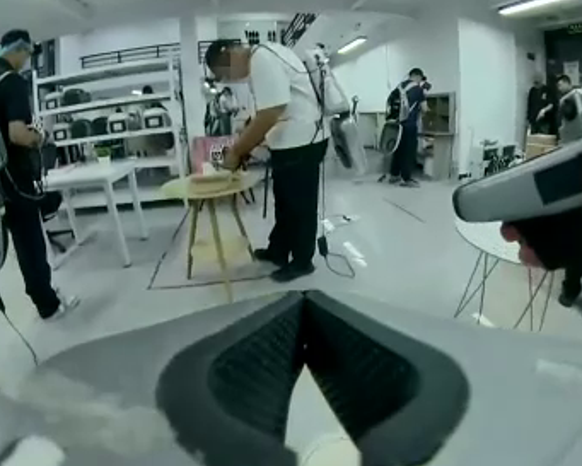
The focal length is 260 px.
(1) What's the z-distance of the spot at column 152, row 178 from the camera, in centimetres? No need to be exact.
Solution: 364 centimetres
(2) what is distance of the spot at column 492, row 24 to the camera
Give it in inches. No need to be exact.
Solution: 86 inches
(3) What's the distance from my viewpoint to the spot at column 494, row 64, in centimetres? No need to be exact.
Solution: 244 centimetres
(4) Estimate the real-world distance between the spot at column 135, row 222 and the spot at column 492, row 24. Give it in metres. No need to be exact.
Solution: 5.30 metres
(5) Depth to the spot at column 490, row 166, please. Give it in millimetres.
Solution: 2787 millimetres
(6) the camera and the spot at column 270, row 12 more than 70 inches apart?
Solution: Yep
